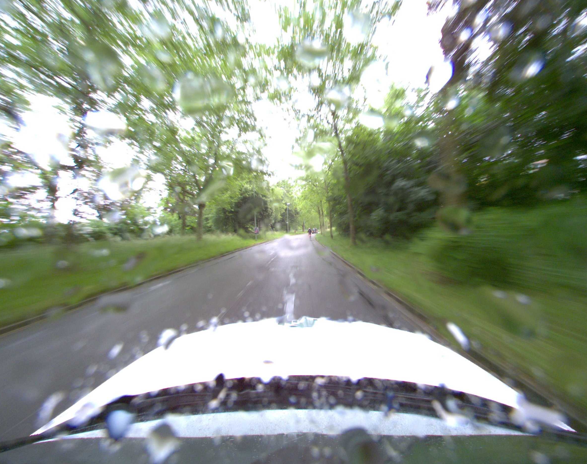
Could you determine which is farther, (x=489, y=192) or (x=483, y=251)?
(x=489, y=192)

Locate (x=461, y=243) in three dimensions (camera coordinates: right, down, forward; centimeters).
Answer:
(369, 25, 528)

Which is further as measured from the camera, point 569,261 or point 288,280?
point 288,280

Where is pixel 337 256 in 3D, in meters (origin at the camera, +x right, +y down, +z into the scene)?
(2.40, 1.31, 13.03)

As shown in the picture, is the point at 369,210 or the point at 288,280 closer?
the point at 288,280

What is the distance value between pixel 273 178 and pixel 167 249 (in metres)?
9.26

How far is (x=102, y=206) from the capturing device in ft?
109

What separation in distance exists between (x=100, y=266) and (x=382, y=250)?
41.7 feet

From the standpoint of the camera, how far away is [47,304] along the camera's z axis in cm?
520

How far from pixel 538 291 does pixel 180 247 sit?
697 inches

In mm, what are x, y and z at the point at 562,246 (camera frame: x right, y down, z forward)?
(5931, 322, 5299)

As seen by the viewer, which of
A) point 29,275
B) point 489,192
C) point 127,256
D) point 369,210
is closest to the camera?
point 29,275

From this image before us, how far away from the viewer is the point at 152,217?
37751 mm

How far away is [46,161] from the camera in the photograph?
357 inches

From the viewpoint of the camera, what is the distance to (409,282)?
541 centimetres

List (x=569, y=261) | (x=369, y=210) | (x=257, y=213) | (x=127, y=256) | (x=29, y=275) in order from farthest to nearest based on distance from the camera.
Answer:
(x=257, y=213), (x=369, y=210), (x=127, y=256), (x=29, y=275), (x=569, y=261)

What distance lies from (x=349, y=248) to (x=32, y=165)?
23330mm

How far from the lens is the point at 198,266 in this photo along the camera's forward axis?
1181cm

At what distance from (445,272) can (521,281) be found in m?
1.33

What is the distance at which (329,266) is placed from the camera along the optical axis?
9897 mm

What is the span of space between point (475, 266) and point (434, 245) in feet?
2.73

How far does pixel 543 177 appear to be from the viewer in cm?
1090

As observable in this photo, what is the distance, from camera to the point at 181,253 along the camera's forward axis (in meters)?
15.9
